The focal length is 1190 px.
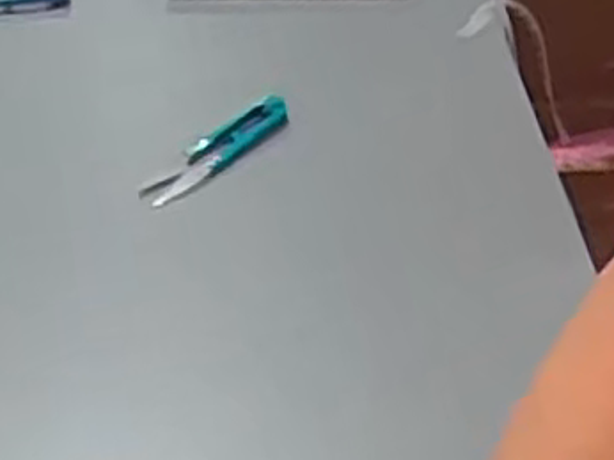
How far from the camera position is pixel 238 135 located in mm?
664

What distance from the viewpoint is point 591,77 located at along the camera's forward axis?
117.3cm

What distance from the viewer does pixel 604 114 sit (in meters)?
1.220

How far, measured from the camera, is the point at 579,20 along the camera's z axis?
1.110 metres

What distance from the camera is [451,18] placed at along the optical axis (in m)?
0.781

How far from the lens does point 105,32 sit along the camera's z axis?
0.789m

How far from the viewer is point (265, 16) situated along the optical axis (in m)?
0.788

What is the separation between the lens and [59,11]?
2.580ft

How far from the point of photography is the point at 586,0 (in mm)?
1090
